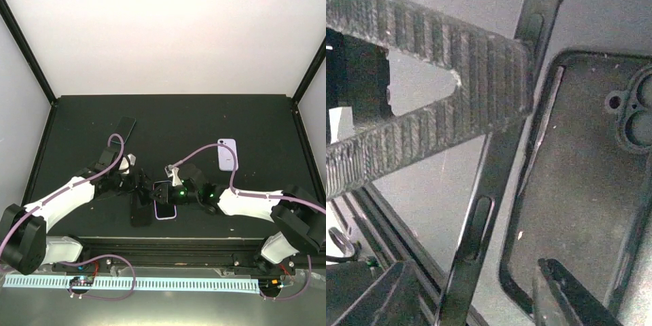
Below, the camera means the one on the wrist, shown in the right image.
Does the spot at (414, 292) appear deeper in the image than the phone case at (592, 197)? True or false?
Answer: False
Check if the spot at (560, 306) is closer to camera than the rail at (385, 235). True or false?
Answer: True
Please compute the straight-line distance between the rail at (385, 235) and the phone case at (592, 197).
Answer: 26.2 cm
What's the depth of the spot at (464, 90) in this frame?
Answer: 7.2 cm
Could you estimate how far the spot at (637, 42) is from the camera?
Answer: 18.0 cm
